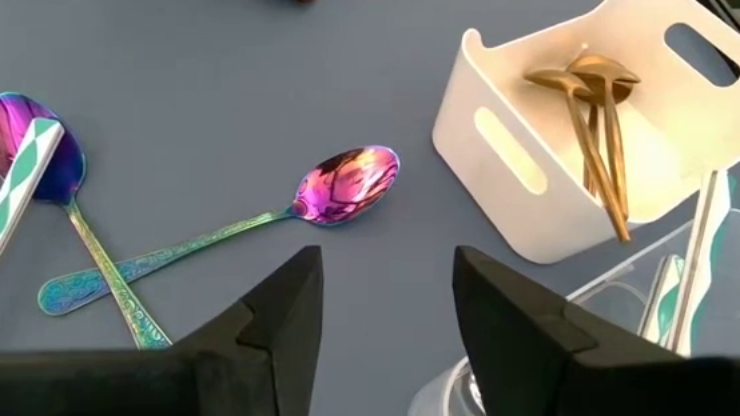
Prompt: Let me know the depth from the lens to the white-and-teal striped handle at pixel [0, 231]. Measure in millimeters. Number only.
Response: 205

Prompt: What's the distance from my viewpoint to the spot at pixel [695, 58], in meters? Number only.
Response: 0.421

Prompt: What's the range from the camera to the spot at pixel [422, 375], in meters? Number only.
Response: 0.231

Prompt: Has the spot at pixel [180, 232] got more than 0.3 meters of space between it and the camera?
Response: Nope.

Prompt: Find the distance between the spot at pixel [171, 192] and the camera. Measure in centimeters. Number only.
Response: 25.3

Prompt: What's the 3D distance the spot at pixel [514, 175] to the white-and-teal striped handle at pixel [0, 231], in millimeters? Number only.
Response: 273

